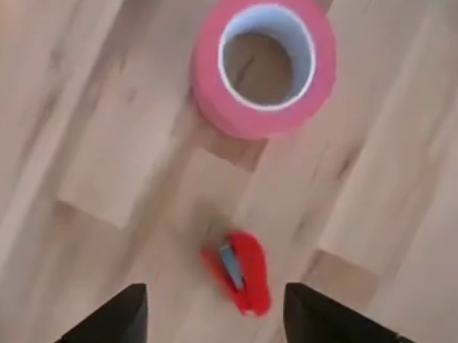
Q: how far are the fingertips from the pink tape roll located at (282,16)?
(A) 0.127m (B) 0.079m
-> A
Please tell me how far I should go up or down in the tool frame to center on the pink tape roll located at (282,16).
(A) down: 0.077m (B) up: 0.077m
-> B
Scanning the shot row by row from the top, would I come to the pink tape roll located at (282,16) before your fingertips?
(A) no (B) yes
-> B
